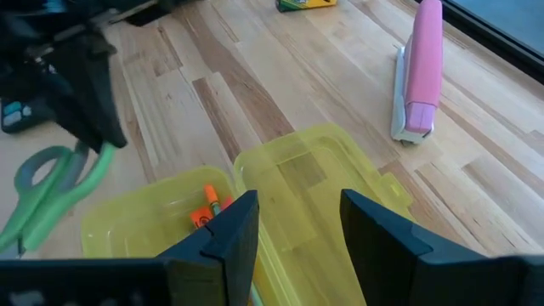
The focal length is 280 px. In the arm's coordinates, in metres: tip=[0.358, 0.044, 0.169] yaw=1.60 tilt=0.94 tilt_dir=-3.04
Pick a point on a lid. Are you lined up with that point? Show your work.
Lid: at (310, 164)
Spot straight below the gripper: (307, 277)
Gap right in the picture ~ 0.011 m
Gap up in the picture ~ 0.123 m
Picture right, in the arm's axes = (cos(yaw), sin(yaw)) = (cos(1.60), sin(1.60)) = (-0.029, 1.000)
Picture up, in the arm's axes = (-sin(yaw), cos(yaw)) = (-1.000, -0.029)
Move = gap right * picture right + gap up * picture up = 0.011 * (-0.029, 1.000) + 0.123 * (-1.000, -0.029) = (-0.123, 0.007) m
Target = tip + move = (0.358, 0.044) + (-0.123, 0.007) = (0.235, 0.051) m
Length of the move = sqrt((-0.123)**2 + 0.007**2) = 0.123 m
Lined up (within 0.02 m)? 0.123 >= 0.02, so no
